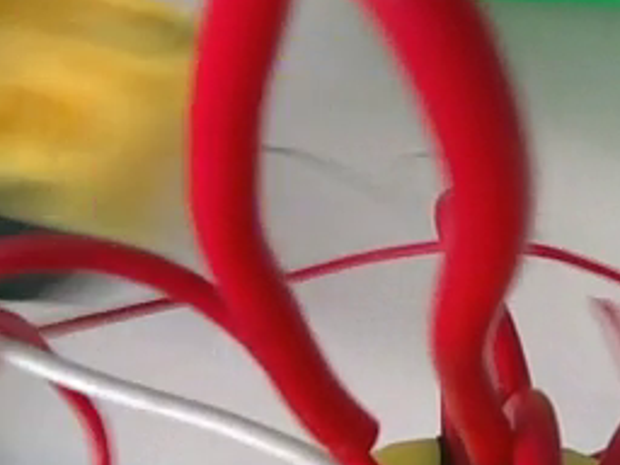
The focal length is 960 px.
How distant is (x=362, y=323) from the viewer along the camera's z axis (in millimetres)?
413

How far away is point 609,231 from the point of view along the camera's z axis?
345mm

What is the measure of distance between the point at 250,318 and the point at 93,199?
0.301ft

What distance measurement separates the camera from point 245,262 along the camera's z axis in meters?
0.07

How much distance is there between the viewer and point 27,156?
0.512 feet

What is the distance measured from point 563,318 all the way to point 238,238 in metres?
0.30

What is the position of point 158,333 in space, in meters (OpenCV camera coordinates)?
(-0.073, 0.049, 0.499)

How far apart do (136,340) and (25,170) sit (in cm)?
36.0

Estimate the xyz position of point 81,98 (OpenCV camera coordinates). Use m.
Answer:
(-0.035, -0.021, 0.155)

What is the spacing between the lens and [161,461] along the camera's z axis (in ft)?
1.54

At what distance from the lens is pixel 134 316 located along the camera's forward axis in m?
0.50

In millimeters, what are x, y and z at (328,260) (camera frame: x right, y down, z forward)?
(9, 12, 436)

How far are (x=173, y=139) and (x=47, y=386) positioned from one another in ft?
1.37

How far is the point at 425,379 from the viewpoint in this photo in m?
0.38

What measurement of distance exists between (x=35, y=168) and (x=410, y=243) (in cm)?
26.5

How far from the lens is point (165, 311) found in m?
0.49

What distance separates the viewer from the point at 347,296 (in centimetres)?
42.2
